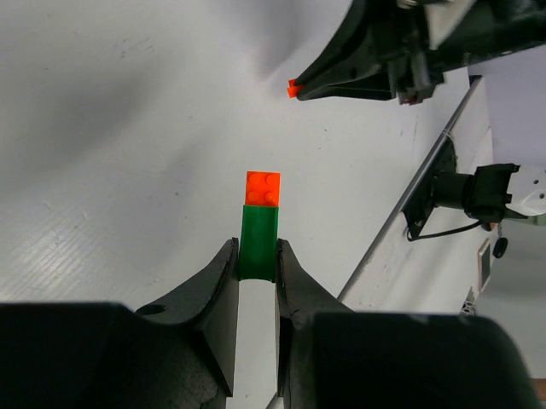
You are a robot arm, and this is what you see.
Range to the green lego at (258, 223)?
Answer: ~0.147 m.
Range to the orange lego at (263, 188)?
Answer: ~0.155 m.
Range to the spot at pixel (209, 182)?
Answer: ~0.298 m.
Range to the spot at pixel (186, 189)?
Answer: ~0.284 m.
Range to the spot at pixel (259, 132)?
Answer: ~0.327 m.
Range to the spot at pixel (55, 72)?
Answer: ~0.209 m.
